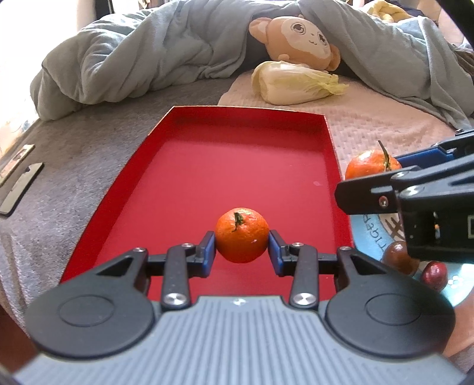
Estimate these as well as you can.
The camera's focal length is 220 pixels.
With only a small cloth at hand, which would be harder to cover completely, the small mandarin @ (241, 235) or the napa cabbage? The napa cabbage
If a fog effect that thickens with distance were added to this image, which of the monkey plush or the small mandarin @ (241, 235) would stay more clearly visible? The small mandarin
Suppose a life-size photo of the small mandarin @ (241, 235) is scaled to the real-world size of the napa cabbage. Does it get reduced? No
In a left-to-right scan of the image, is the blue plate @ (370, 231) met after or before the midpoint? After
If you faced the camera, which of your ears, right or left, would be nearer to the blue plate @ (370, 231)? Left
